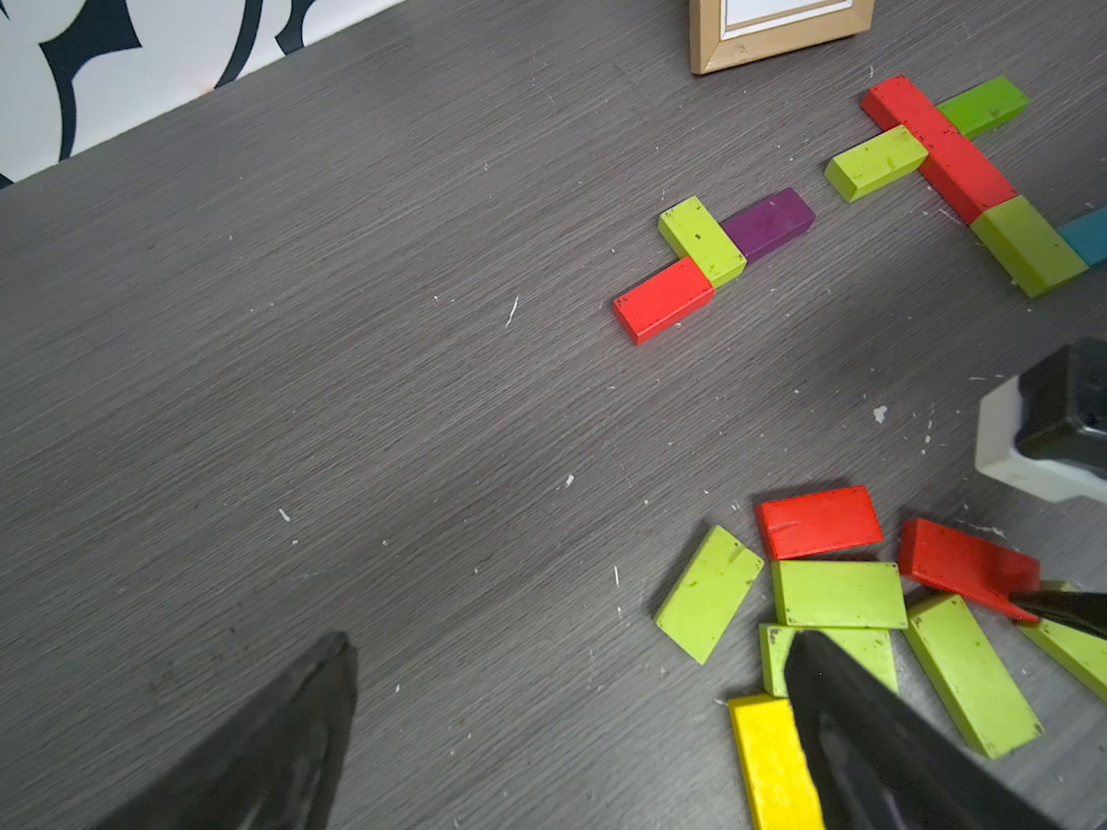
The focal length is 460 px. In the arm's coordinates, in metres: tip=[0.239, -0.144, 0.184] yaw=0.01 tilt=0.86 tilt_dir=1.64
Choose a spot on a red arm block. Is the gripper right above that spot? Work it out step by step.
Red arm block: at (673, 292)
Spot straight below the gripper: (587, 625)
Error right in the picture ≈ 0.060 m
Error up in the picture ≈ 0.185 m
Picture right, in the arm's axes = (cos(yaw), sin(yaw)) = (cos(0.01), sin(0.01)) = (1.000, 0.010)
Picture up, in the arm's axes = (-sin(yaw), cos(yaw)) = (-0.010, 1.000)
Move = error right · picture right + error up · picture up = 0.060 · (1.000, 0.010) + 0.185 · (-0.010, 1.000) = (0.058, 0.186) m
New position = tip + move = (0.239, -0.144) + (0.058, 0.186) = (0.297, 0.042) m
Length of the move = √(0.058² + 0.186²) = 0.195 m
Lined up (within 0.02 m)? 0.195 ≥ 0.02, so no
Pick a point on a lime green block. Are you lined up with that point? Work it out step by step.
Lime green block: at (991, 713)
Spot straight below the gripper: (587, 625)
Error right in the picture ≈ 0.188 m
Error up in the picture ≈ -0.035 m
Picture right, in the arm's axes = (cos(yaw), sin(yaw)) = (cos(0.01), sin(0.01)) = (1.000, 0.010)
Picture up, in the arm's axes = (-sin(yaw), cos(yaw)) = (-0.010, 1.000)
Move = error right · picture right + error up · picture up = 0.188 · (1.000, 0.010) + (-0.035) · (-0.010, 1.000) = (0.188, -0.033) m
New position = tip + move = (0.239, -0.144) + (0.188, -0.033) = (0.427, -0.177) m
Length of the move = √(0.188² + (-0.033)²) = 0.191 m
Lined up (within 0.02 m)? 0.191 ≥ 0.02, so no
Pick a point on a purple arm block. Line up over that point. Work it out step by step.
Purple arm block: at (766, 226)
Spot straight below the gripper: (587, 625)
Error right in the picture ≈ 0.125 m
Error up in the picture ≈ 0.231 m
Picture right, in the arm's axes = (cos(yaw), sin(yaw)) = (cos(0.01), sin(0.01)) = (1.000, 0.010)
Picture up, in the arm's axes = (-sin(yaw), cos(yaw)) = (-0.010, 1.000)
Move = error right · picture right + error up · picture up = 0.125 · (1.000, 0.010) + 0.231 · (-0.010, 1.000) = (0.123, 0.232) m
New position = tip + move = (0.239, -0.144) + (0.123, 0.232) = (0.362, 0.088) m
Length of the move = √(0.123² + 0.232²) = 0.263 m
Lined up before the move (within 0.02 m)? 0.263 ≥ 0.02, so no
